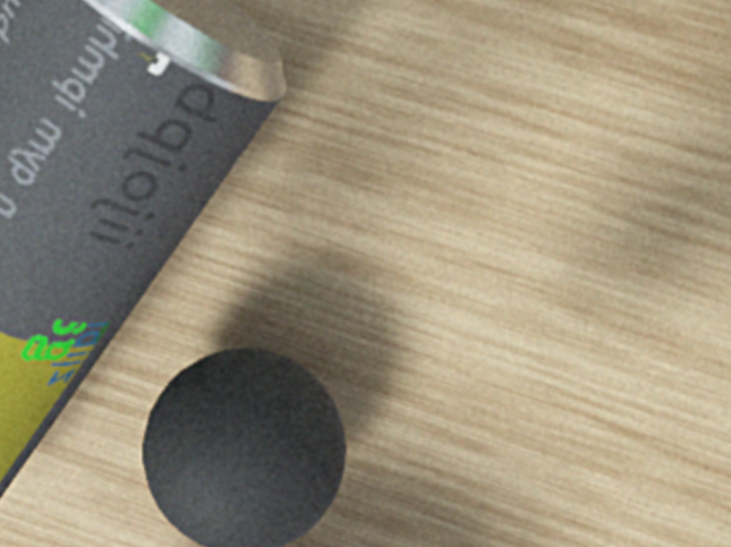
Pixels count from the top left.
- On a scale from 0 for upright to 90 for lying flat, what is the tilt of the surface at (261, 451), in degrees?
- 54°
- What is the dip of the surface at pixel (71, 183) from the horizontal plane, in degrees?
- 19°
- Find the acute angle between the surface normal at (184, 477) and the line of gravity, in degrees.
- 23°
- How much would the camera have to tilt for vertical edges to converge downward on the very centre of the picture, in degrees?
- 19°
